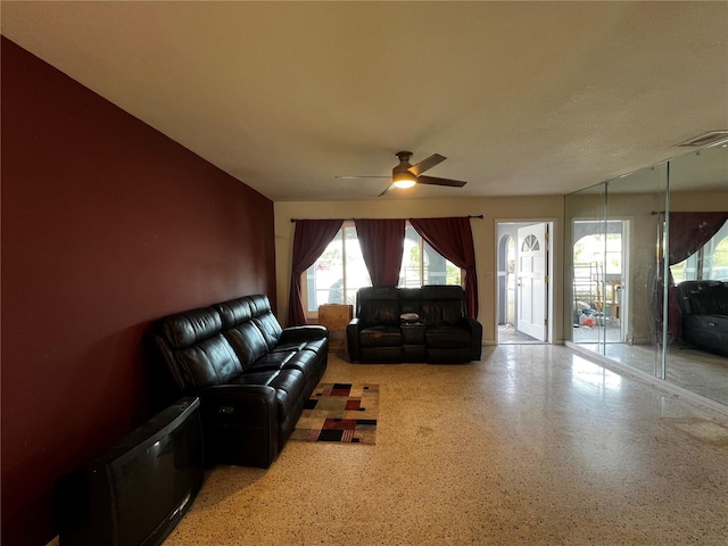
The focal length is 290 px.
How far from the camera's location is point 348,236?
16.8ft

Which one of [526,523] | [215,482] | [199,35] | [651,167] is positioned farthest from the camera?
[651,167]

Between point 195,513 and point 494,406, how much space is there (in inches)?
98.7

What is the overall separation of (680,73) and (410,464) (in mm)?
2843

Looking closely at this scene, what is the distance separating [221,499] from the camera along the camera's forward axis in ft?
5.79

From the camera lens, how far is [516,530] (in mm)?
1542

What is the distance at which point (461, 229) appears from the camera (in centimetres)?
482

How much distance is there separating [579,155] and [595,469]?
2728 millimetres

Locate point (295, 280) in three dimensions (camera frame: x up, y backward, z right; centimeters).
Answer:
(-12, -494, -116)

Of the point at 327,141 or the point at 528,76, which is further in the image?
the point at 327,141

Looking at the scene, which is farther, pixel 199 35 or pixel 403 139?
pixel 403 139

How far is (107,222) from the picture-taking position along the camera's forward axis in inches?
71.8

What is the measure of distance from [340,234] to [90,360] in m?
3.80

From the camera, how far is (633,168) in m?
3.43

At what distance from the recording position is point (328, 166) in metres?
3.14

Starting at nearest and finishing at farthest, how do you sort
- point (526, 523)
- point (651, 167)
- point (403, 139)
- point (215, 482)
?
point (526, 523) < point (215, 482) < point (403, 139) < point (651, 167)

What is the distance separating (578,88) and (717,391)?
10.6ft

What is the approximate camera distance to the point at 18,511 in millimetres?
1299

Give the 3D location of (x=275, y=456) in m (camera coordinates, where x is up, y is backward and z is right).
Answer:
(-1.33, -2.12, -0.64)

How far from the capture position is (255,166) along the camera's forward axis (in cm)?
316

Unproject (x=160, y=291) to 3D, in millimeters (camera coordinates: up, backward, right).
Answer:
(-145, -2275, -1574)

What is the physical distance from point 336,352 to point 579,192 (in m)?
4.51

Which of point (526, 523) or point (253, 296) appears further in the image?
point (253, 296)
